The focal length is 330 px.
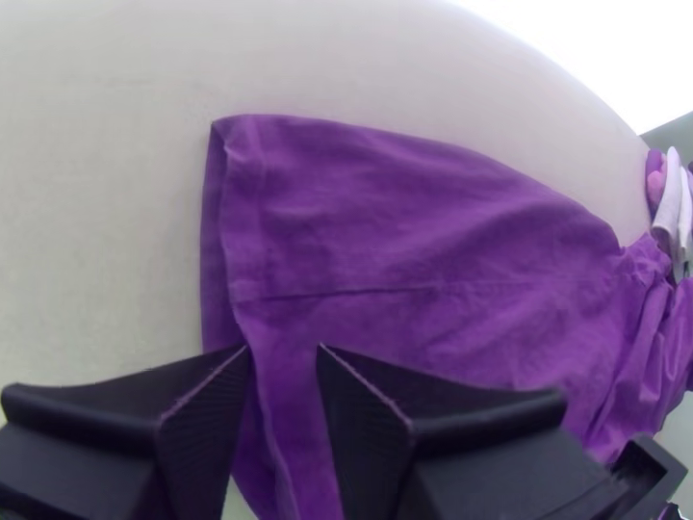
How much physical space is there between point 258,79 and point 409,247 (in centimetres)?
10.9

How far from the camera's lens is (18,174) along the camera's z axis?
93 millimetres

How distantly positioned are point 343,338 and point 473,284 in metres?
0.07

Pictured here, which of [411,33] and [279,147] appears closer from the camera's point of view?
[279,147]

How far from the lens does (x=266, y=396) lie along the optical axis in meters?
0.12

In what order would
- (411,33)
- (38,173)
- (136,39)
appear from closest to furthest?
1. (38,173)
2. (136,39)
3. (411,33)

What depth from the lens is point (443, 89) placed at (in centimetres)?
18.9

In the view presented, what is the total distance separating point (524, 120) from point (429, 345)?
19.5cm

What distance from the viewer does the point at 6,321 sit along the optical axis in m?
0.09

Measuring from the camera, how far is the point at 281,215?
0.13m

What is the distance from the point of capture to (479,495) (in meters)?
0.03

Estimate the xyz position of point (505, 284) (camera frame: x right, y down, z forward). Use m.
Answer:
(0.090, 0.013, 0.171)

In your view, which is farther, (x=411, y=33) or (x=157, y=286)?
(x=411, y=33)

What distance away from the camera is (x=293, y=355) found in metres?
0.12

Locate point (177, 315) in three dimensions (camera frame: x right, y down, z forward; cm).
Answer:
(-6.6, 2.2, 11.7)

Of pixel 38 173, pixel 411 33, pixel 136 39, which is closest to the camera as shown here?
pixel 38 173

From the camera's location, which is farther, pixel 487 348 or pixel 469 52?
pixel 469 52

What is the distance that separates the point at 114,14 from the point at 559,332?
0.34 m

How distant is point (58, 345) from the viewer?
95mm

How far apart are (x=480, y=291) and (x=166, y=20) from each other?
0.23 m

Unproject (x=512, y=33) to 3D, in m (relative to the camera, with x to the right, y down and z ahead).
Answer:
(0.188, -0.231, 0.255)

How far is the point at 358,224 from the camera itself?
14.3cm

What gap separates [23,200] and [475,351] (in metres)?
0.23
